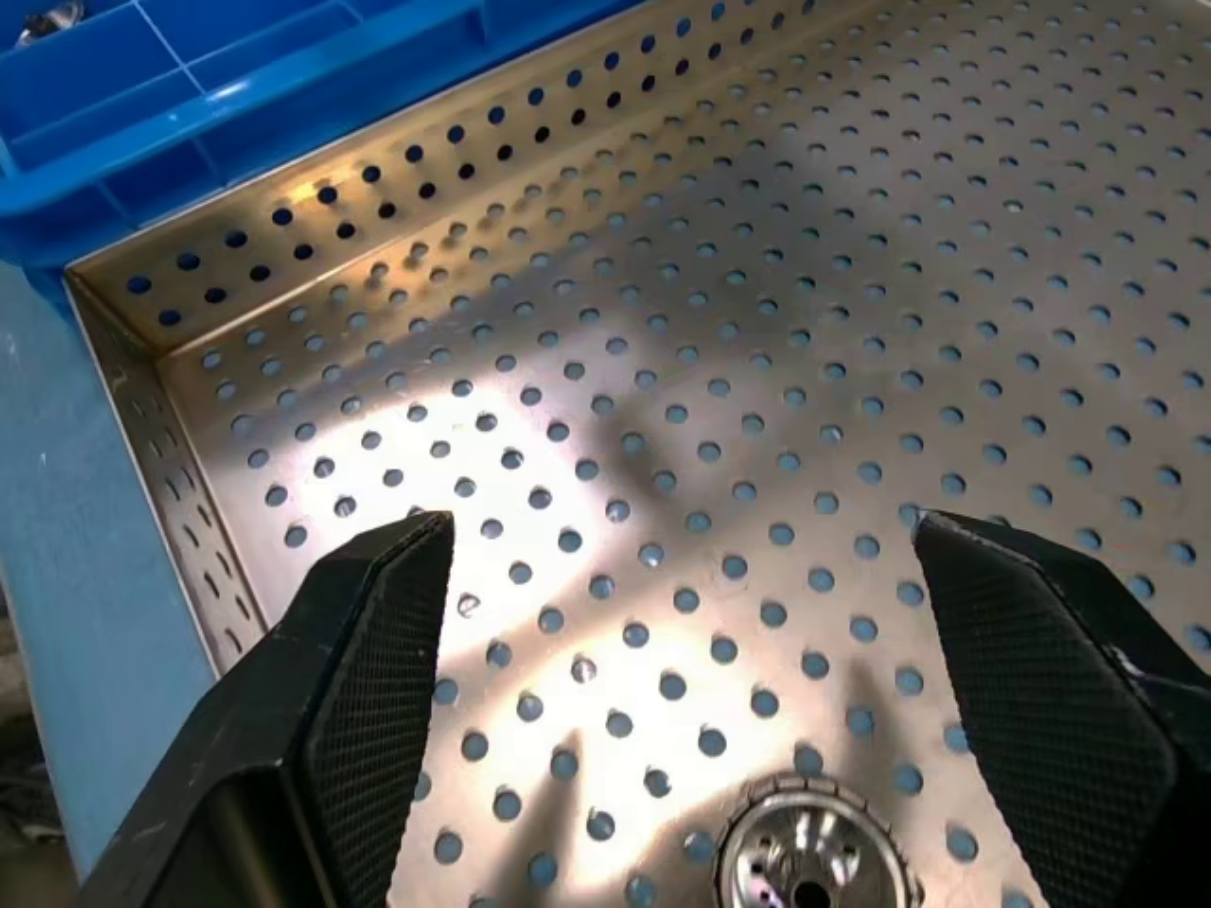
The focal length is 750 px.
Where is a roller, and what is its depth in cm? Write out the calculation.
Location: (812, 876)
Edges: (721, 839), (892, 839)
Size in the image = 892 - 721 = 171 px
True size ≈ 3.2 cm
Depth = focal length × true size / size in the image = 750 × 3.2 / 171 = 14.0 cm
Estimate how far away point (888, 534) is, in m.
0.18
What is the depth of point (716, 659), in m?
0.17
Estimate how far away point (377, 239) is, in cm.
23.6
